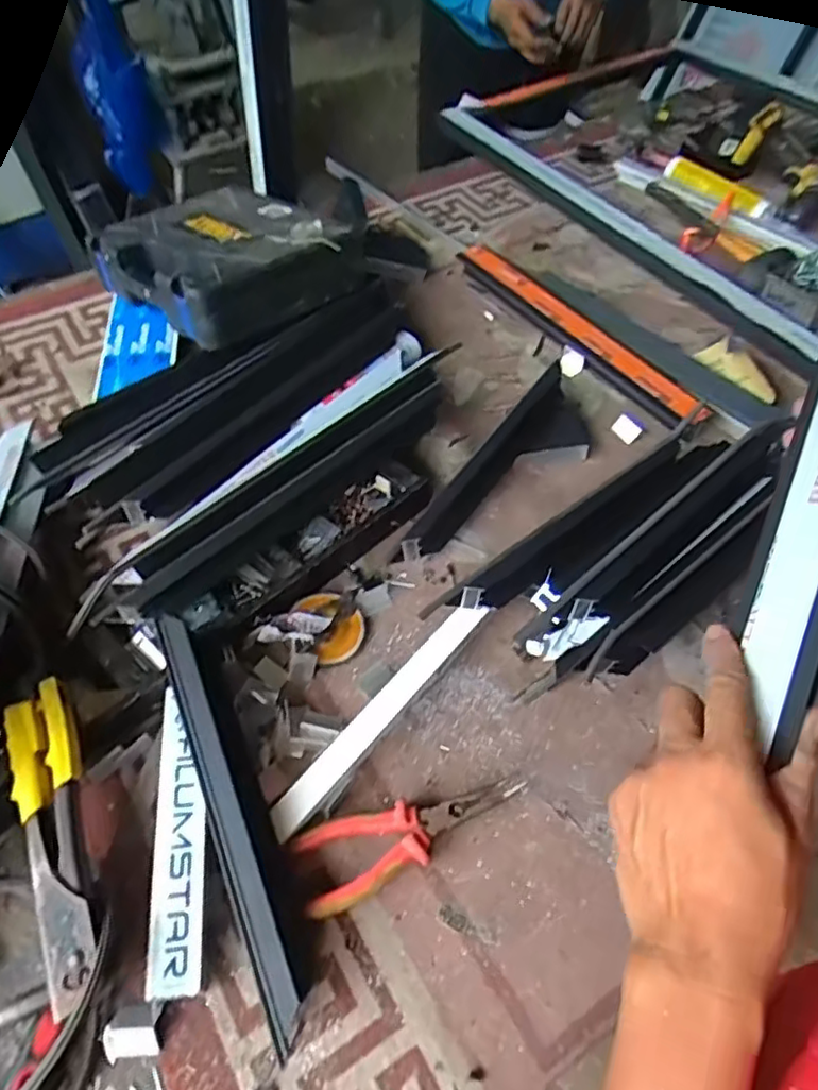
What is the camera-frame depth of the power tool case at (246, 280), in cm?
94.5
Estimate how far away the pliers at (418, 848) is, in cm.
58.6
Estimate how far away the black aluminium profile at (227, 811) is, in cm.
57.0
